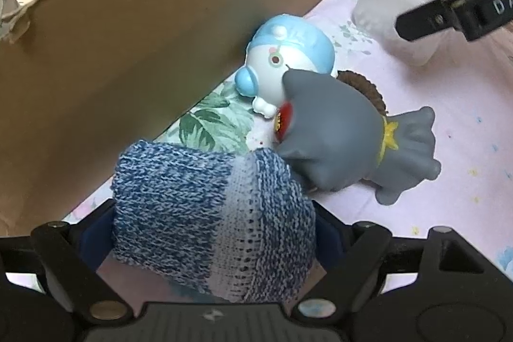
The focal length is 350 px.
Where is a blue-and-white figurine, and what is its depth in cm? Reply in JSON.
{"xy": [288, 59], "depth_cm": 16.0}
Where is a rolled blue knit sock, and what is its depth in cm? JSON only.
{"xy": [207, 220], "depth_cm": 11.4}
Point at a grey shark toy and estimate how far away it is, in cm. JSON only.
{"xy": [340, 144], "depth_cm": 12.9}
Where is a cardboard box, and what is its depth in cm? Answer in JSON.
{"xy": [103, 68], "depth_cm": 11.1}
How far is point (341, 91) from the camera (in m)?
0.144
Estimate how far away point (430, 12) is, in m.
0.160
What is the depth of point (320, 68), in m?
0.164
